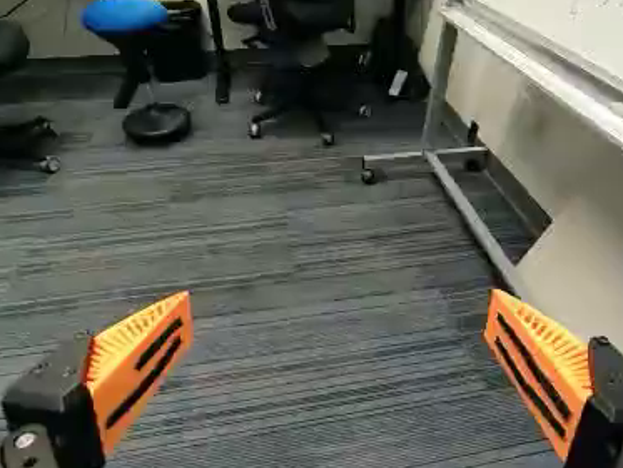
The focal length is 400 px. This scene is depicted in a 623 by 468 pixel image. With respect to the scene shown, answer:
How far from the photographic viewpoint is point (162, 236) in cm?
143.5

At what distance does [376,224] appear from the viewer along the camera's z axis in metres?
1.456

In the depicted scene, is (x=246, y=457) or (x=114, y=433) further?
(x=246, y=457)

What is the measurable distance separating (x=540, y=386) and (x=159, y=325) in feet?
0.478

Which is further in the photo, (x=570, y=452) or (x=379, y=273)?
(x=379, y=273)

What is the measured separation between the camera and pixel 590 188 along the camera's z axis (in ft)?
3.180

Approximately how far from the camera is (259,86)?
2.325 metres

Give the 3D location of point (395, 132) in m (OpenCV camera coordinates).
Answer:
(0.420, -0.520, 1.951)

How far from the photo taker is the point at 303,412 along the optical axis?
0.982 metres

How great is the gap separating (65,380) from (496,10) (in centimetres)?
124.7

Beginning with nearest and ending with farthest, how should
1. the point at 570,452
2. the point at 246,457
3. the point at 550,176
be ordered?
the point at 570,452
the point at 246,457
the point at 550,176

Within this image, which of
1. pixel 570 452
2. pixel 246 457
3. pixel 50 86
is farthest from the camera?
pixel 50 86

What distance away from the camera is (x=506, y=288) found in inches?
48.26

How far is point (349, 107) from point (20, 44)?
1468 mm

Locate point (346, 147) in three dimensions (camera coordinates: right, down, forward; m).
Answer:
(0.166, -0.419, 1.852)

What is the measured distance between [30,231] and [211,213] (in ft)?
2.087

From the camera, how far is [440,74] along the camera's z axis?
1.377 meters

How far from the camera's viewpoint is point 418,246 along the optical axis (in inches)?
53.93

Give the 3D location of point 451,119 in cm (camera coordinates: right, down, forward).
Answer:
(70.6, -58.6, 193.3)

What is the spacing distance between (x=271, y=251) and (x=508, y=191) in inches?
37.37

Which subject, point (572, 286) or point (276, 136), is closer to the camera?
point (572, 286)

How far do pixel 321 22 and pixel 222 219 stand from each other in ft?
2.968

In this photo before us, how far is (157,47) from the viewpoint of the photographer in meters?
2.274
